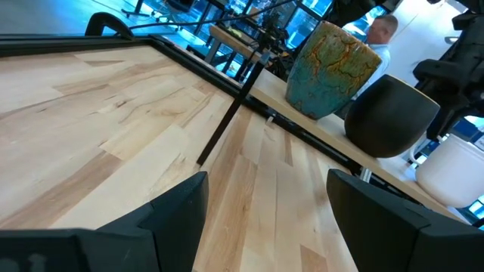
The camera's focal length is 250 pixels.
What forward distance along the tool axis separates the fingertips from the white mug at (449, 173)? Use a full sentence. The axial distance from the jaws to the white mug at (449, 173) is 9.1in.
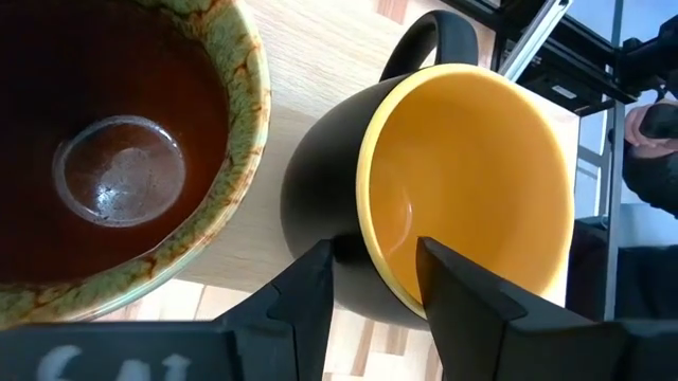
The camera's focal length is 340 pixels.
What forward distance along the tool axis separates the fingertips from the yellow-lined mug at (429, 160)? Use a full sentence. The axial distance from the jaws to the yellow-lined mug at (429, 160) is 2.9in.
